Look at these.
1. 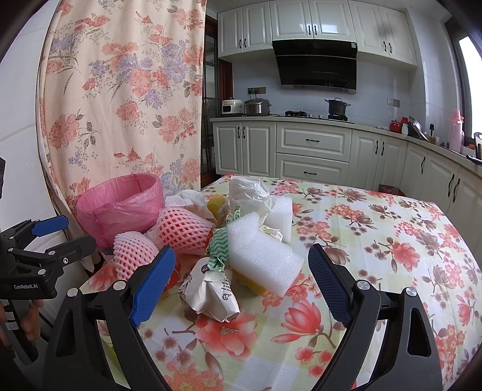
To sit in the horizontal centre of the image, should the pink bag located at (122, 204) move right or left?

right

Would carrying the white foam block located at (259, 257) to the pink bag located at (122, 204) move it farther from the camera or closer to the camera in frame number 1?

farther

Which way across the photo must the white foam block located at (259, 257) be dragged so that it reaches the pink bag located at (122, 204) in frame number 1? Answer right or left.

left

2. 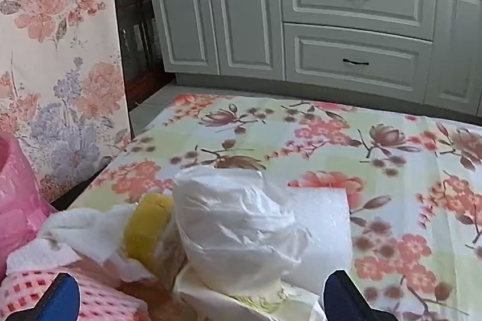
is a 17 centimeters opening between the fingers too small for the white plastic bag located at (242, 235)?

no

